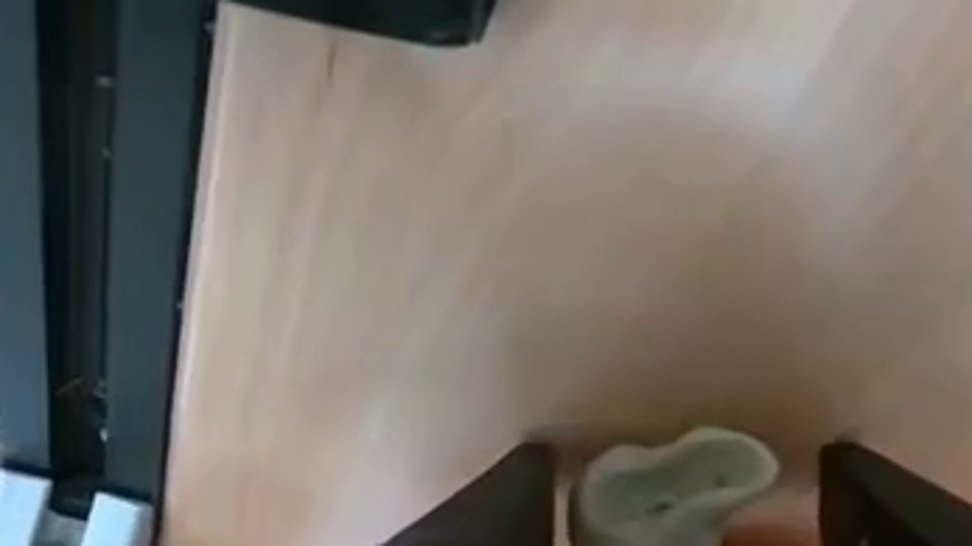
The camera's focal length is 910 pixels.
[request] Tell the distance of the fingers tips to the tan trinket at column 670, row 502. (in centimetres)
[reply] Roughly 0.6 centimetres.
